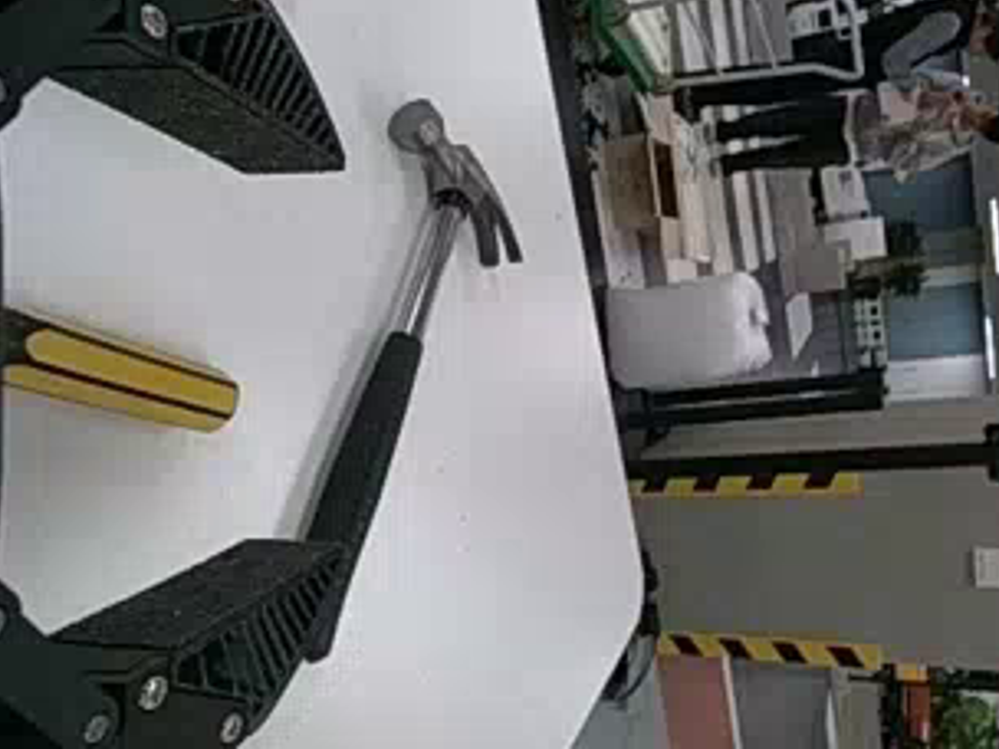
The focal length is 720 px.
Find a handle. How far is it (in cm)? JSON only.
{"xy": [353, 487], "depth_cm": 27.7}
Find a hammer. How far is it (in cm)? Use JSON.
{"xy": [464, 202], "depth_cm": 36.4}
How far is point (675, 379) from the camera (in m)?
2.435
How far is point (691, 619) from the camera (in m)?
2.545
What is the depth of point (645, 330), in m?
2.431
